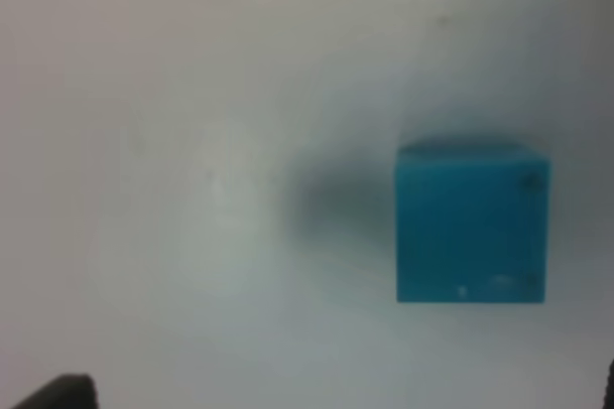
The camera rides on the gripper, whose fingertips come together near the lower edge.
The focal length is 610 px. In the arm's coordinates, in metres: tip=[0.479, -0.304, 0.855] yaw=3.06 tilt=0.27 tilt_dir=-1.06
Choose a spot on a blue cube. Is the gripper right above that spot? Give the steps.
Blue cube: at (473, 225)
Going straight down, the gripper lands at: (363, 284)
Gap right in the picture ≈ 0.031 m
Gap up in the picture ≈ 0.026 m
Picture right, in the arm's axes = (cos(yaw), sin(yaw)) = (cos(3.06), sin(3.06)) = (-0.997, 0.082)
Picture up, in the arm's axes = (-sin(yaw), cos(yaw)) = (-0.082, -0.997)
Move = gap right · picture right + gap up · picture up = 0.031 · (-0.997, 0.082) + 0.026 · (-0.082, -0.997) = (-0.033, -0.023) m
New position = tip + move = (0.479, -0.304) + (-0.033, -0.023) = (0.446, -0.327) m
Length of the move = √((-0.033)² + (-0.023)²) = 0.040 m
Lined up (within 0.02 m)? 0.040 ≥ 0.02, so no
